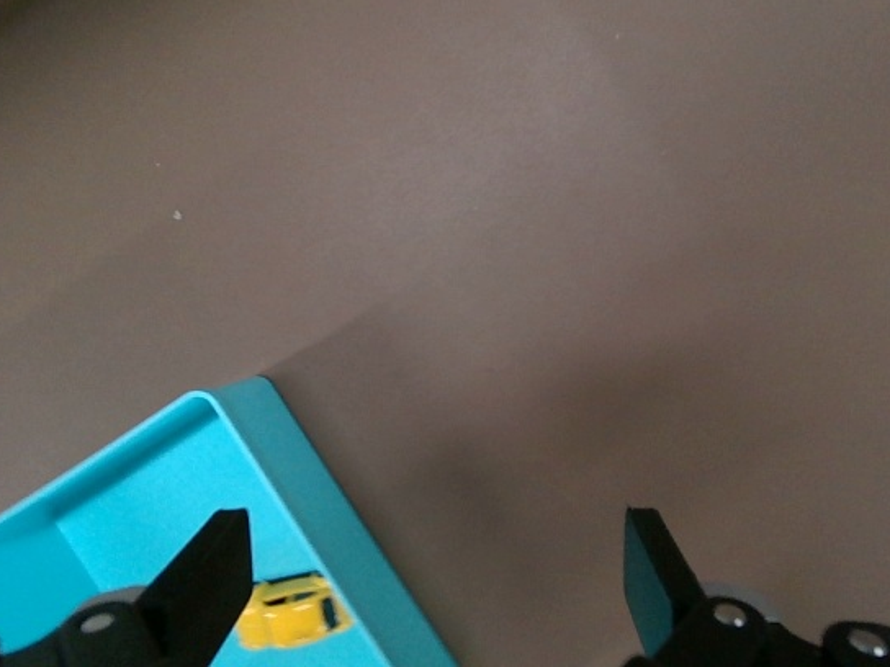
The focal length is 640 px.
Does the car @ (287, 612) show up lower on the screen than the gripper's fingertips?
yes
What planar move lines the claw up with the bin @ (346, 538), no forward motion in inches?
3.5 inches left, 6.0 inches down
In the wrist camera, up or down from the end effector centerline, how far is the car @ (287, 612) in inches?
8.7 inches down
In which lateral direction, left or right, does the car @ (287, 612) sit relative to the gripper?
left
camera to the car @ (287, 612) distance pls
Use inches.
19.1 inches
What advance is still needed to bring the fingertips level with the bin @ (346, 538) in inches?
11.3 inches
